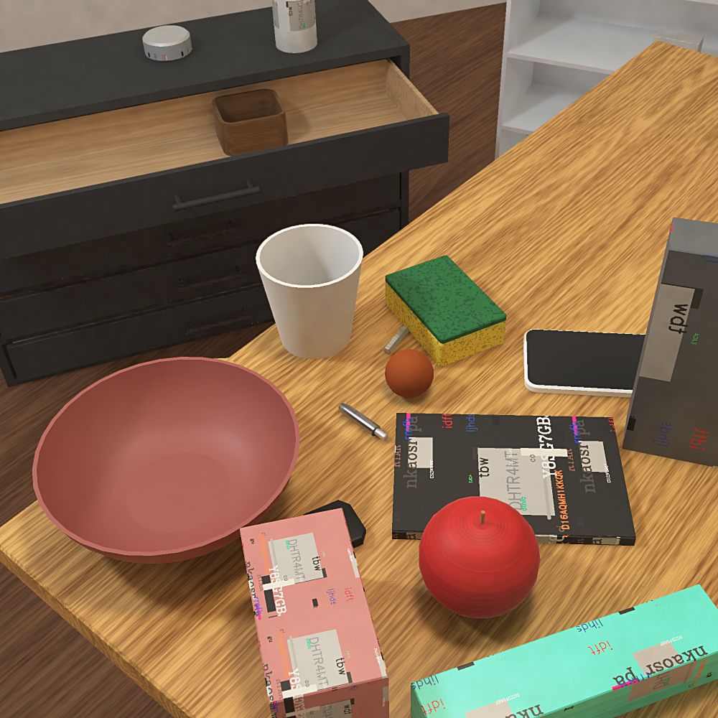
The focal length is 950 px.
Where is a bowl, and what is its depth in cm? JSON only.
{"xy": [166, 459], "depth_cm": 73.2}
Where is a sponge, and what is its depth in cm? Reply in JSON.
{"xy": [445, 309], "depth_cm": 81.0}
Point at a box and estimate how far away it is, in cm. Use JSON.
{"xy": [314, 619], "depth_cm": 54.4}
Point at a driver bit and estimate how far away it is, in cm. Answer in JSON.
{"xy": [395, 339], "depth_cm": 82.2}
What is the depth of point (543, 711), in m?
0.536
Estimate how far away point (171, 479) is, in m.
0.716
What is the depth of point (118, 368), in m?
1.938
